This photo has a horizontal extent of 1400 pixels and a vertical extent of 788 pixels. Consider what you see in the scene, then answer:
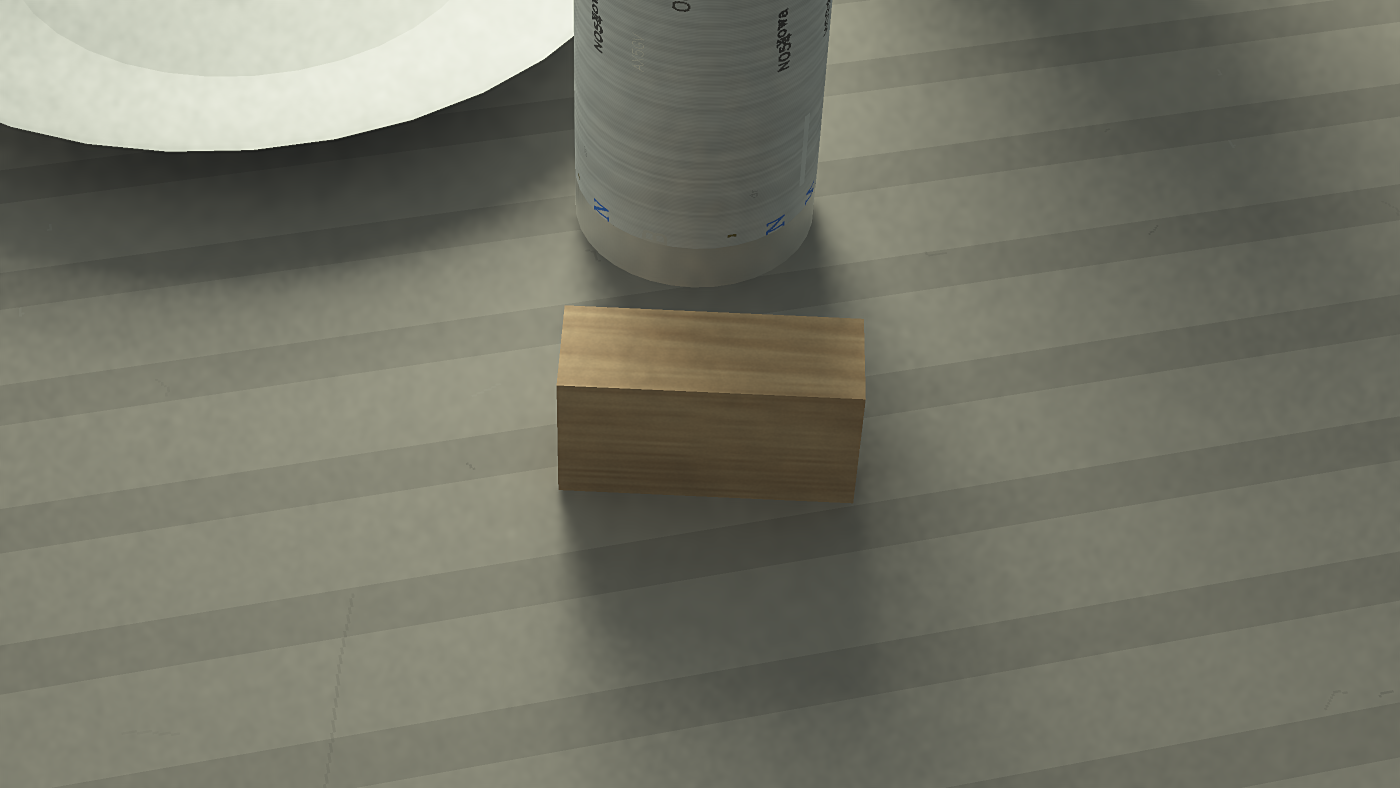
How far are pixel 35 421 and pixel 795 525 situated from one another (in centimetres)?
20.3

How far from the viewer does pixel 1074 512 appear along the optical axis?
0.613 meters

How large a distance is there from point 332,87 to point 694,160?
0.446 feet

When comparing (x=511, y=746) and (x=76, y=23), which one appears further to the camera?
(x=76, y=23)

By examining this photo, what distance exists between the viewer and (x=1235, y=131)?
722mm

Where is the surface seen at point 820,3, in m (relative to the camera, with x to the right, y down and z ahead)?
(0.032, -0.102, 0.617)

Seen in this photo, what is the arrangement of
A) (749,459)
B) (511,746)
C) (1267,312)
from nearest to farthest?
(511,746) < (749,459) < (1267,312)

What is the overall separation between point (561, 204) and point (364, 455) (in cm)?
11.1

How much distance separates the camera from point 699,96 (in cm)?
61.7

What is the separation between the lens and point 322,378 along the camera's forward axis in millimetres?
638

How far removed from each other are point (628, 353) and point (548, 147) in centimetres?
13.3

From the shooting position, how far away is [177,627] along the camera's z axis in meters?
0.578

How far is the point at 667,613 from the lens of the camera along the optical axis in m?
0.586

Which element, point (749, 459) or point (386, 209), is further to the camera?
point (386, 209)

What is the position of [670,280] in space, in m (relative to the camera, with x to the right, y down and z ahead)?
(-0.008, -0.032, 0.666)

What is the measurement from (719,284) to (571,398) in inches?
3.69

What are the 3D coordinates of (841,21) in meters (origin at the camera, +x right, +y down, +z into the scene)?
(0.045, -0.119, 0.754)

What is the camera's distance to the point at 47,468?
61.3 centimetres

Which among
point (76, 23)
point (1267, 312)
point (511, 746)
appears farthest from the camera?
point (76, 23)

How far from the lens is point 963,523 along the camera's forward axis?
0.610 m

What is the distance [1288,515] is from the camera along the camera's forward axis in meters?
0.615

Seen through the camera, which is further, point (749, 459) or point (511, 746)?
point (749, 459)

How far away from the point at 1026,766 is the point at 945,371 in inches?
5.14
